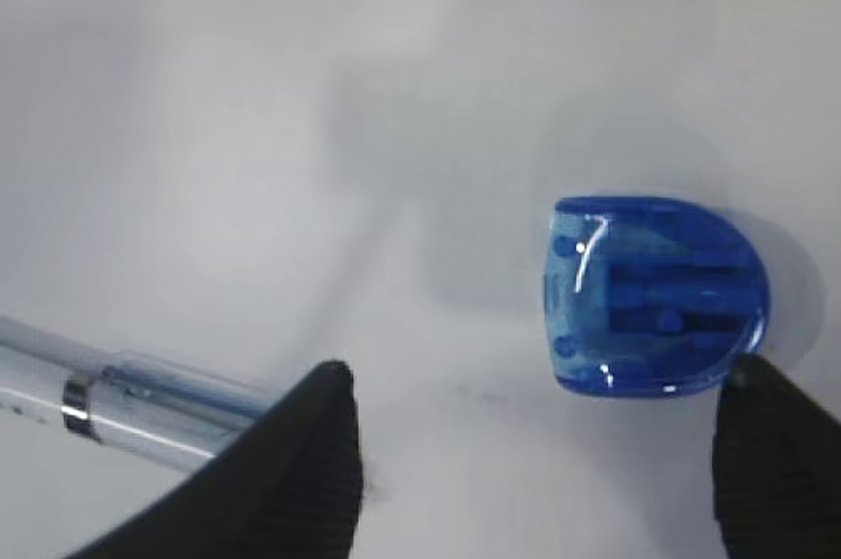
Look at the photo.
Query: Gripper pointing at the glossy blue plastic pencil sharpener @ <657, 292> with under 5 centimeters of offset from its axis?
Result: Yes
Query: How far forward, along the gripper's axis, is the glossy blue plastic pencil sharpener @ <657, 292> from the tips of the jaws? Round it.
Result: About 0.03 meters
